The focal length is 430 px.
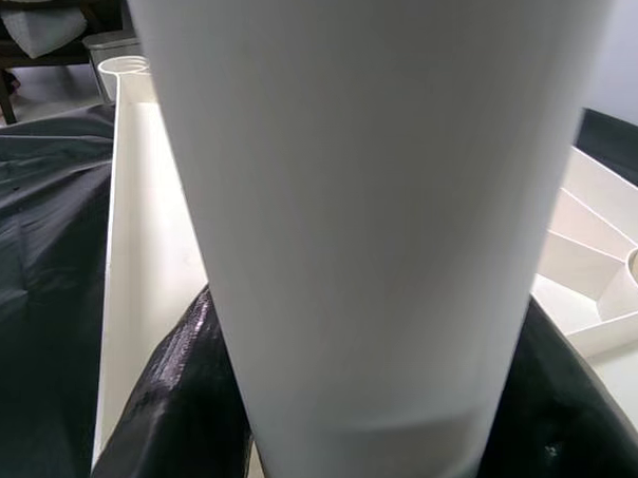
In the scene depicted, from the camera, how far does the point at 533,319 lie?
6.7 cm

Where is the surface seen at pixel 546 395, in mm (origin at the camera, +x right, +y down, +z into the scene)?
(32, 22, 59)

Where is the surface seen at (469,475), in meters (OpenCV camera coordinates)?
(0.022, 0.035, 0.063)

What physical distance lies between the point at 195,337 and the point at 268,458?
23 mm

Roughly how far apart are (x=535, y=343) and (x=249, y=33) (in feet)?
0.189

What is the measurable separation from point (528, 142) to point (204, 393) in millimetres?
52

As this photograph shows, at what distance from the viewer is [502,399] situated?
0.201ft

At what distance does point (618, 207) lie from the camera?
0.880ft

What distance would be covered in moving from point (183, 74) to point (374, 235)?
30mm

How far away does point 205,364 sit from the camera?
6.1cm

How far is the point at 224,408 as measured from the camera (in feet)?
0.200

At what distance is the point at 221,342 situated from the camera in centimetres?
6.4

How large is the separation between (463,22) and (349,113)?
14 mm

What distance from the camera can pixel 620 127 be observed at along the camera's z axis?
416mm

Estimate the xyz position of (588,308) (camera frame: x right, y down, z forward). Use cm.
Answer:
(15.4, 4.0, 24.2)

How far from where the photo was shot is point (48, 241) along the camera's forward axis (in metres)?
0.285

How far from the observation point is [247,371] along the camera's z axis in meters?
0.061
